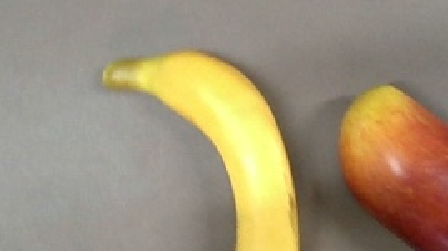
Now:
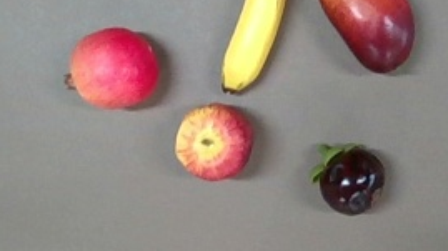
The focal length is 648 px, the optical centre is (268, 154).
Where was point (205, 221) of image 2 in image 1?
out of view
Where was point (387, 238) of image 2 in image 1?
out of view
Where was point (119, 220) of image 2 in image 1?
out of view
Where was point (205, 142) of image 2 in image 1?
out of view
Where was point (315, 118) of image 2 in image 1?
out of view
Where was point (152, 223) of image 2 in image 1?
out of view
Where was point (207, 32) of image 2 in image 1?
out of view
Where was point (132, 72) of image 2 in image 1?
out of view
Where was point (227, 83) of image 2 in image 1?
out of view
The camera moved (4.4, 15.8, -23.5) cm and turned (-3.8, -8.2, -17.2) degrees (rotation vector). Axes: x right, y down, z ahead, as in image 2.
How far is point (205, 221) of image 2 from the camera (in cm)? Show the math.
Match in image 1: out of view, so can't triangulate
Estimated depth ≈ 64.2 cm
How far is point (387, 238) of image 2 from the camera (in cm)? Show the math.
Match in image 1: out of view, so can't triangulate
Estimated depth ≈ 61.8 cm
